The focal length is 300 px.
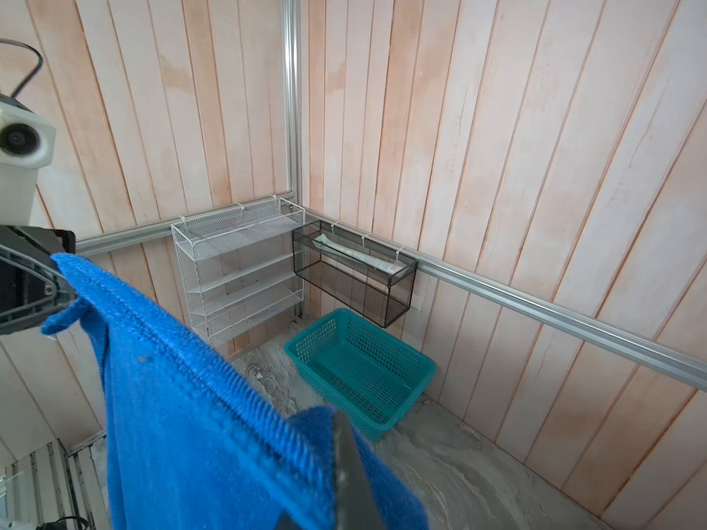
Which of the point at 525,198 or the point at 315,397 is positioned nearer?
the point at 525,198

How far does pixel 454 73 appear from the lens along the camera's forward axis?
1.920 ft

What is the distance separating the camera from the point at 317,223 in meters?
0.864

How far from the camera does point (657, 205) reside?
47.4cm

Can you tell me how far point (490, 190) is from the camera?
60.9cm

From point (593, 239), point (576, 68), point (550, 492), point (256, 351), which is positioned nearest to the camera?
point (576, 68)

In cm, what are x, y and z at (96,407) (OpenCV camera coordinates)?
(-64.0, 33.3, 68.6)

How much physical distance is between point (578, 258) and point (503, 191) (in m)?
0.165

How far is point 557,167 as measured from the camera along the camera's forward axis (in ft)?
1.748

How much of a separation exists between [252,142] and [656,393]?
3.207 feet

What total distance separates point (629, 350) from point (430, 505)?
44.9 centimetres

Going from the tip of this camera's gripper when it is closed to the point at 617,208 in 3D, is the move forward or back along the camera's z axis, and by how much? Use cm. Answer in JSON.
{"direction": "forward", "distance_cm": 40.8}

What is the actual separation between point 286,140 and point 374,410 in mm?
766

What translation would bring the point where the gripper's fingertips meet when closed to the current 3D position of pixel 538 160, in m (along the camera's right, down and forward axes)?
(0.330, -0.221, 0.451)

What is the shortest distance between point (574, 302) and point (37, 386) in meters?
1.092

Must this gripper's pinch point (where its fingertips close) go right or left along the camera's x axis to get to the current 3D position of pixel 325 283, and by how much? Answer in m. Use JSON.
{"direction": "left", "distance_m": 0.072}

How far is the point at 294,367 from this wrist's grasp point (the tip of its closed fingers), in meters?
0.853

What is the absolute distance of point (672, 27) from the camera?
416 millimetres

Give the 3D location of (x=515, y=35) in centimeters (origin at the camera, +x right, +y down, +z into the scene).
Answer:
(26.7, -35.8, 51.2)

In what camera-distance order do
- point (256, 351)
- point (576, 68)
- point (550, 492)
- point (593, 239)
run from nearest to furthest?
1. point (576, 68)
2. point (593, 239)
3. point (550, 492)
4. point (256, 351)

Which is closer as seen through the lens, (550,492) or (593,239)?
(593,239)

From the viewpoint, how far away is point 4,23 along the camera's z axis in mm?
420

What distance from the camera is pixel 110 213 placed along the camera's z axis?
60.5cm

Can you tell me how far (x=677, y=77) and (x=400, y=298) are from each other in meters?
0.564

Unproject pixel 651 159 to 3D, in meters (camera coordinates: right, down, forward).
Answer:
(0.424, -0.142, 0.464)

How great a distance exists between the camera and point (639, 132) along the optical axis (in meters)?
0.463

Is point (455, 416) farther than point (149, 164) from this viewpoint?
Yes
